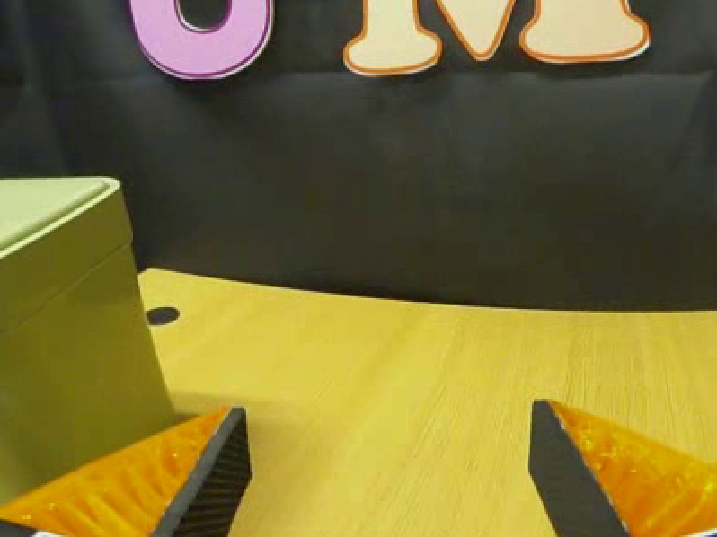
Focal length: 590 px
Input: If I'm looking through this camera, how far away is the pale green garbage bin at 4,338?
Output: 0.273 m
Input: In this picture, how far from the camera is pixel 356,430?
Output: 0.519 m
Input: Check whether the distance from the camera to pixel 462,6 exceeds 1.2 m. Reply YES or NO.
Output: NO
